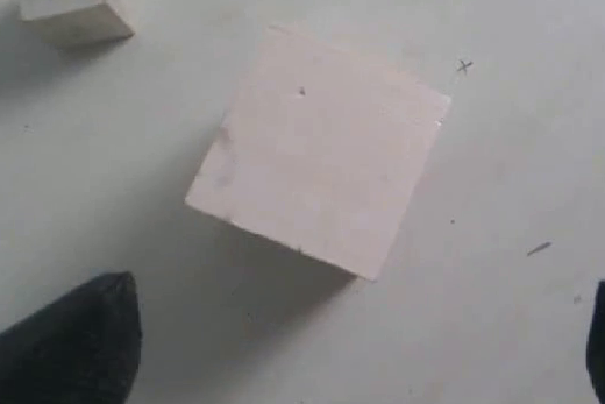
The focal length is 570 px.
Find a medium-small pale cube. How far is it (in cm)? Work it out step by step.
Position in the image: (315, 160)
Opposite edges: (280, 242), (358, 57)
Size in the image = sqrt((358 - 280)^2 + (242 - 57)^2) = 201 px
Physical size ≈ 7.9 cm
Depth = focal length * physical size / size in the image = 570 * 7.9 / 201 = 22.4 cm
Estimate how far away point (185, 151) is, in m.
0.299
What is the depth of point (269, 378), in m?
0.287
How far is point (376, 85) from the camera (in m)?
0.229
